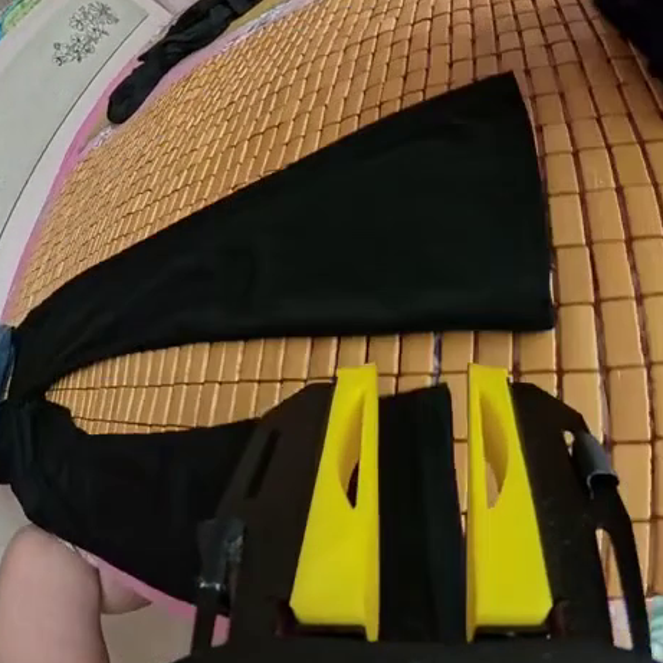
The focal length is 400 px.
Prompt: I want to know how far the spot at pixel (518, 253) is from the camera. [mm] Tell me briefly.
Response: About 205 mm from the camera.

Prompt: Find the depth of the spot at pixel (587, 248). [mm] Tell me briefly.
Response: Around 187 mm.

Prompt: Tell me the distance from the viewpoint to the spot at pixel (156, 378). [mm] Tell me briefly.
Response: Close to 369 mm.

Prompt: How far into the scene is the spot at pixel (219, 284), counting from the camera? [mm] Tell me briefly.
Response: 344 mm or so.

